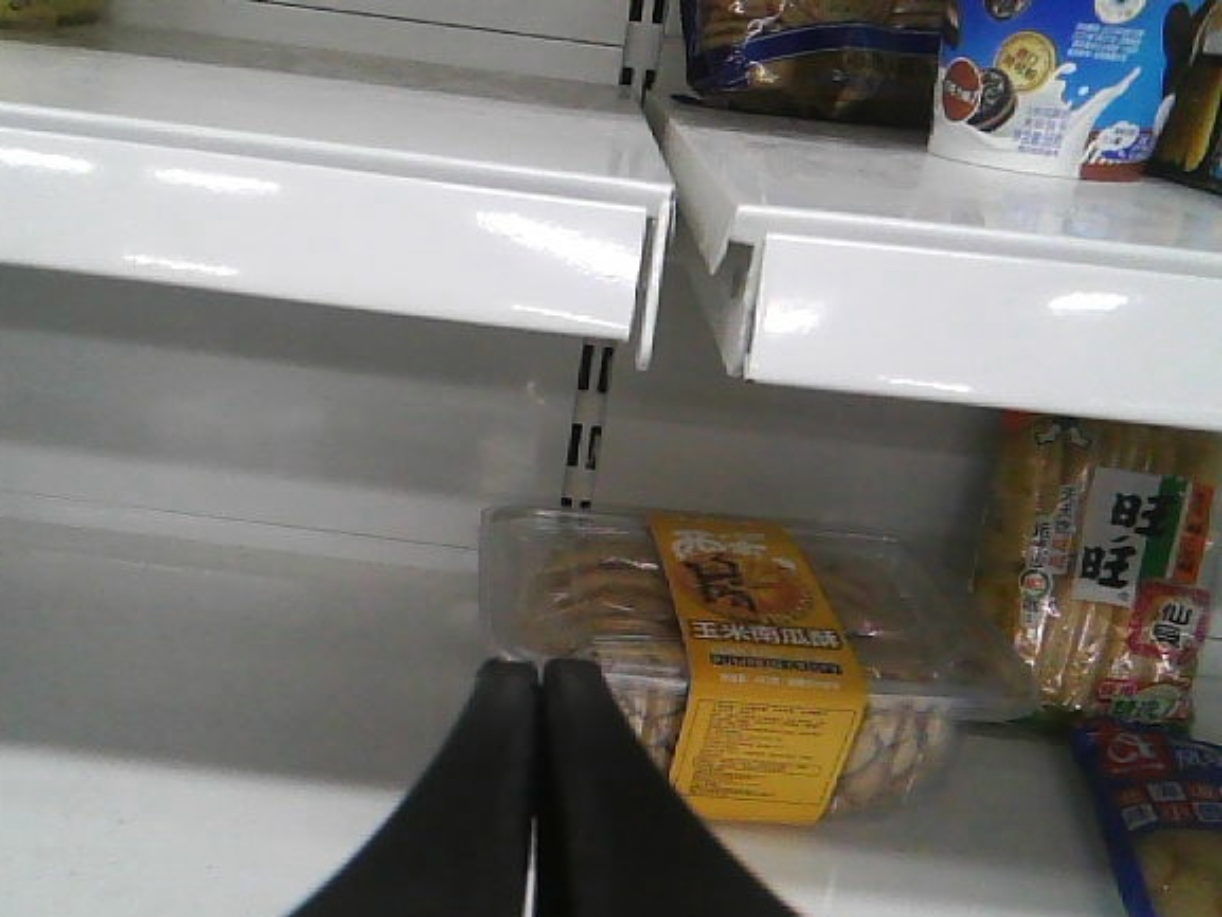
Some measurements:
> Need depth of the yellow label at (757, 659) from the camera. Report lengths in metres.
0.433
